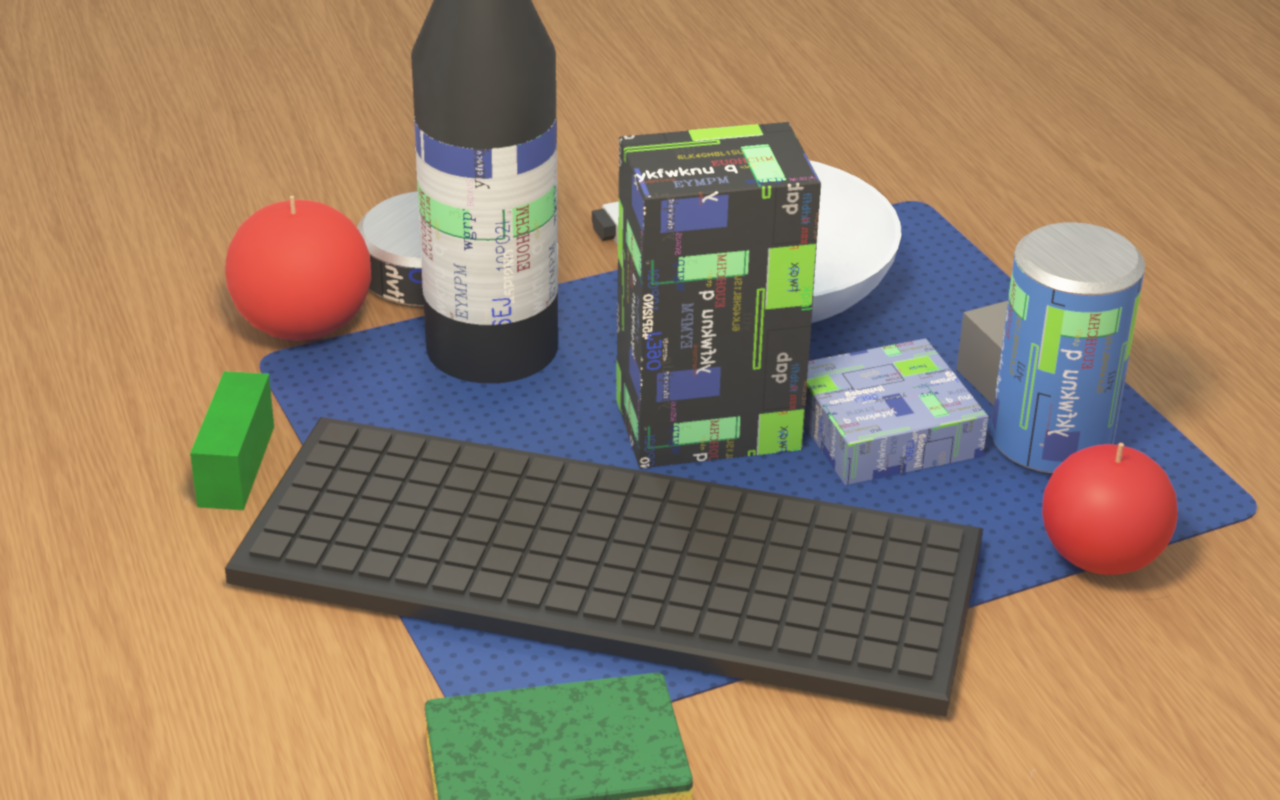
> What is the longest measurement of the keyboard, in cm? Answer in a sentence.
The estimate for the length of the keyboard is 35.7 centimetres.
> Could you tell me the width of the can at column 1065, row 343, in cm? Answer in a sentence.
The span of the can at column 1065, row 343 from edge to edge is 6.5 centimetres.
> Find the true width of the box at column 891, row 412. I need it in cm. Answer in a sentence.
The true width of the box at column 891, row 412 is 8.9 centimetres.
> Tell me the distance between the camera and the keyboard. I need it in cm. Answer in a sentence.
The estimated depth of the keyboard from the camera is 107.9 centimetres.
